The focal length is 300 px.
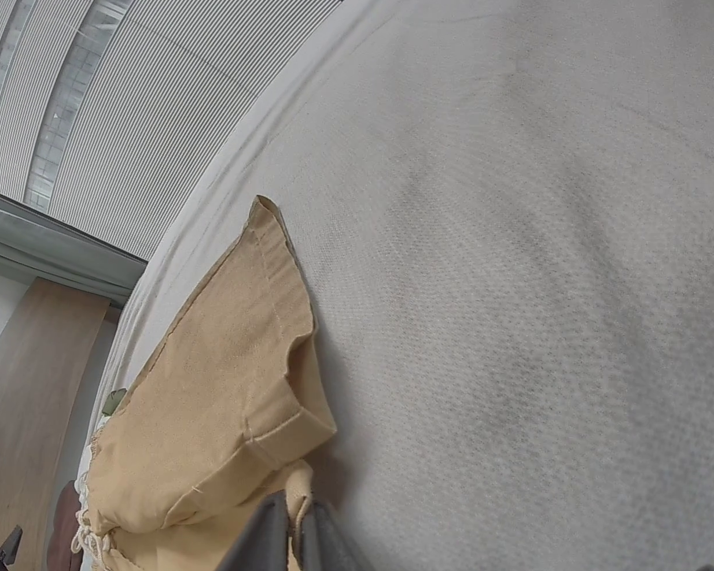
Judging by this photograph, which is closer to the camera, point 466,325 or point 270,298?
point 466,325

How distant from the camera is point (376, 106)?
0.197 metres

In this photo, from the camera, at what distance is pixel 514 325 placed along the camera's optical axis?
0.076 metres

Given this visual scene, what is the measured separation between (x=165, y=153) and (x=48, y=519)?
4.401 feet

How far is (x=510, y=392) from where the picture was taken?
0.068 metres

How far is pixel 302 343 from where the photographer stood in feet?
0.365

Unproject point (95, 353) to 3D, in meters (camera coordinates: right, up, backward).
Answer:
(-1.113, -0.255, -0.951)

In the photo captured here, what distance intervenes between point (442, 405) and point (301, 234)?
13.9cm

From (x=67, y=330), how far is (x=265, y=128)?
47.84 inches

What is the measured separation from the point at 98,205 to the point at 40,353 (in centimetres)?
66.2

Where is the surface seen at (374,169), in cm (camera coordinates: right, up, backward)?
(1.1, 6.2, -16.0)

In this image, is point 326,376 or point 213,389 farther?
point 213,389

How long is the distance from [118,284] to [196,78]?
3.023 ft

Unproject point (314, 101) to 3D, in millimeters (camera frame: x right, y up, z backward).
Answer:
(-39, 203, -308)

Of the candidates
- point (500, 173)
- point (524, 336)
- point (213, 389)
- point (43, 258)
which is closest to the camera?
point (524, 336)

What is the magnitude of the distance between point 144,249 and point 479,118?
4.680 ft

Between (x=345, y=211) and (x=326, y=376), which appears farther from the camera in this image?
(x=345, y=211)

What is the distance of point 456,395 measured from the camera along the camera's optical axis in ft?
0.254

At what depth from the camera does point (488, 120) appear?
0.118 m

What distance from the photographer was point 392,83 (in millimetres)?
197

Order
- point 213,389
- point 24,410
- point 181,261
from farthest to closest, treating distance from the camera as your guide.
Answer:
point 24,410, point 181,261, point 213,389

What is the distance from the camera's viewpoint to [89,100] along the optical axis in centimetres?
72.5

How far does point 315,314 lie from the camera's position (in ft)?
0.451
